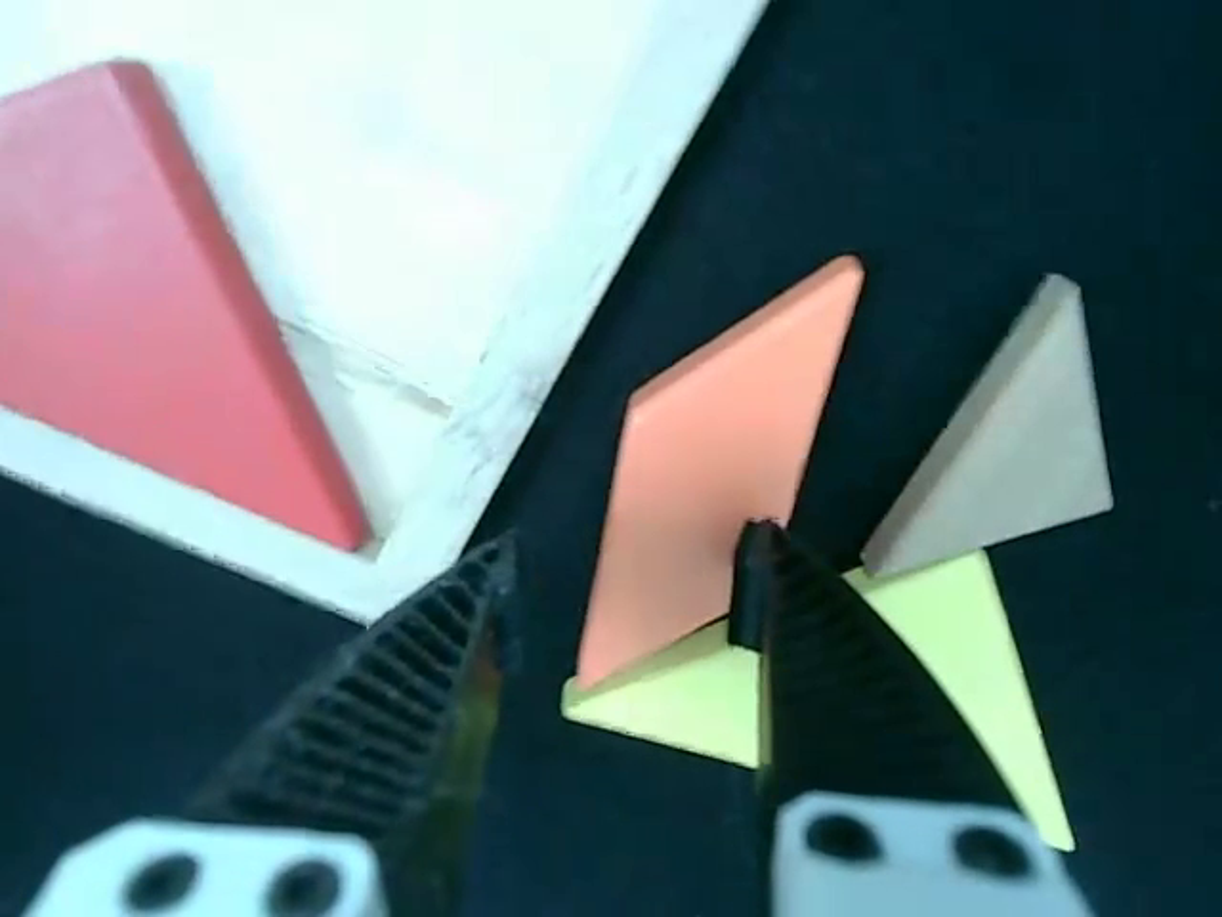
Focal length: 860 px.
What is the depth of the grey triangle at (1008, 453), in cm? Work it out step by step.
Physical span ≈ 2.7 cm
Edge pixels: (952, 416), (1099, 513)
Apparent span = √((1099 - 952)² + (513 - 416)²) = 176 px
Distance = focal length × physical span / apparent span = 860 × 2.7 / 176 = 13.2 cm
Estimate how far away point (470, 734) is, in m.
0.10
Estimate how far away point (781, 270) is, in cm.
12.3
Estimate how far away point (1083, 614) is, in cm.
14.6
